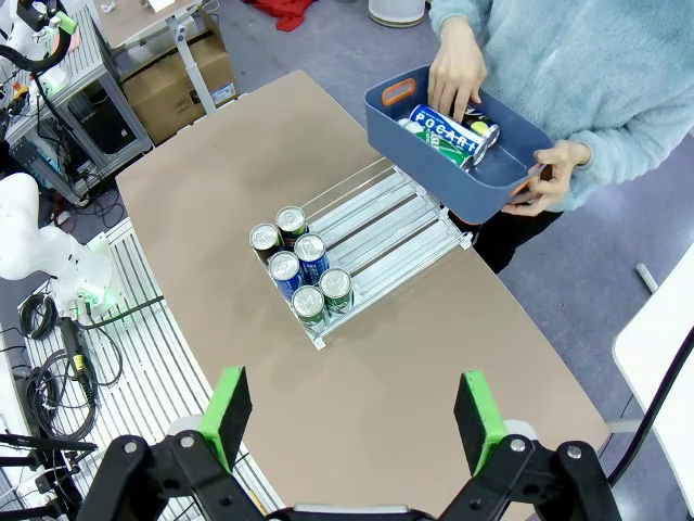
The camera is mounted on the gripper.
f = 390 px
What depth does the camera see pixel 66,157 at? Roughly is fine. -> Relative to the camera, pixel 66,157 sits at a depth of 175 centimetres.
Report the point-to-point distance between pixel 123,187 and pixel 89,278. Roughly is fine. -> The distance separating pixel 123,187 and pixel 89,278 is roughly 25 centimetres.
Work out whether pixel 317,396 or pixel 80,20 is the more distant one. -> Between pixel 80,20 and pixel 317,396, the one that lies farther from the camera is pixel 80,20.
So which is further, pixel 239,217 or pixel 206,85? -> In this photo, of pixel 239,217 and pixel 206,85, the more distant one is pixel 206,85.
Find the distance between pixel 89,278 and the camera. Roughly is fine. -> Relative to the camera, pixel 89,278 sits at a depth of 85 centimetres.
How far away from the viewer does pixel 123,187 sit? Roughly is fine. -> From where the picture was taken, pixel 123,187 is about 89 centimetres away.
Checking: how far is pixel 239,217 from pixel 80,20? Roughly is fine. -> The Euclidean distance from pixel 239,217 to pixel 80,20 measures 195 centimetres.
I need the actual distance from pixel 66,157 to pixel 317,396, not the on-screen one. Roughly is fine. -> The actual distance between pixel 66,157 and pixel 317,396 is close to 206 centimetres.
